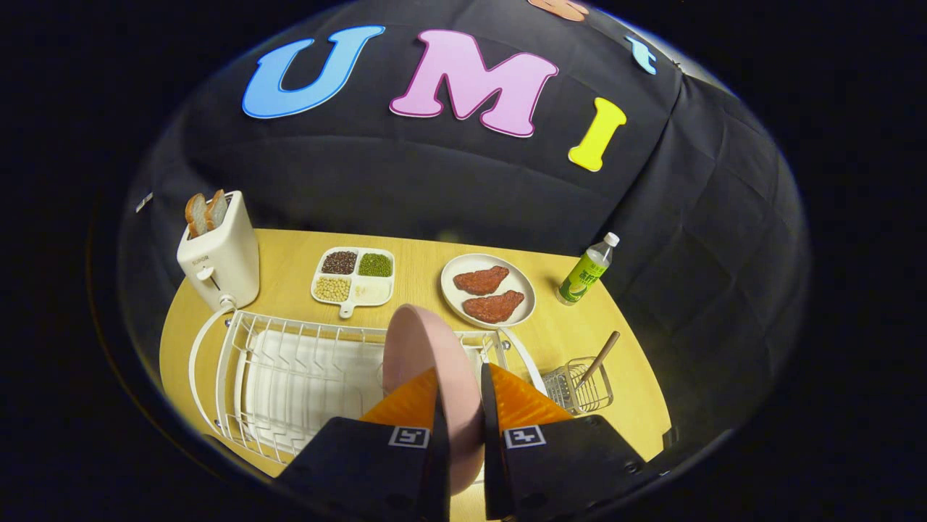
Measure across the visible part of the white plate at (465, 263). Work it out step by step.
True size ~ 20.0 cm
Edges: (443, 269), (531, 313)
Size in the image = sqrt((531 - 443)**2 + (313 - 269)**2) = 98 px
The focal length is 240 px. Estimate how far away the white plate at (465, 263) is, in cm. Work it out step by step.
Depth = focal length * true size / size in the image = 240 * 20.0 / 98 = 49.0 cm
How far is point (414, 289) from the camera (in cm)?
43.8
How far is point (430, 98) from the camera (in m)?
0.357
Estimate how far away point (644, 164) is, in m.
0.637
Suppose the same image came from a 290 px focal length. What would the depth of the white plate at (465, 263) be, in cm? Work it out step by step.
Depth = focal length * true size / size in the image = 290 * 20.0 / 98 = 59.2 cm
